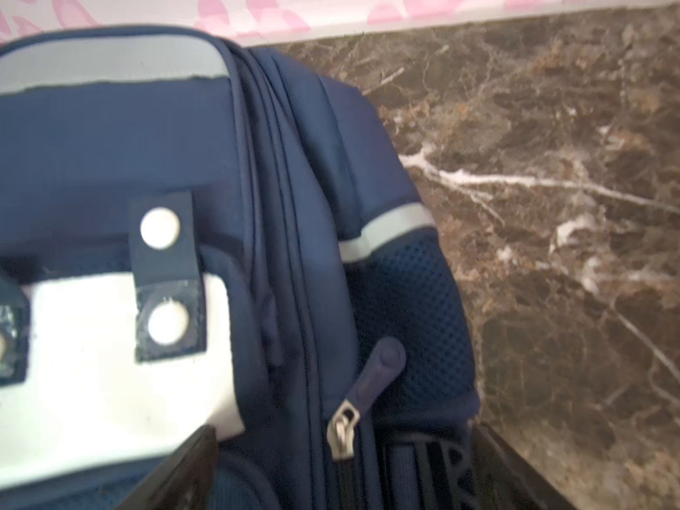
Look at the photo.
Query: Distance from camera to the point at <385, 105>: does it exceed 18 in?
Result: no
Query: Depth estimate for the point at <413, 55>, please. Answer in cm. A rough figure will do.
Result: 23 cm
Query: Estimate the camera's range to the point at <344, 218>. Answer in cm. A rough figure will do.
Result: 13 cm
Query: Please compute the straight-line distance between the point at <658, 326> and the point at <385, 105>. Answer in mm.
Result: 204 mm
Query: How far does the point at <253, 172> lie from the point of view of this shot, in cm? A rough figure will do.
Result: 12 cm
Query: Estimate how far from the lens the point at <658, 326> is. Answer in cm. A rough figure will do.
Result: 14 cm
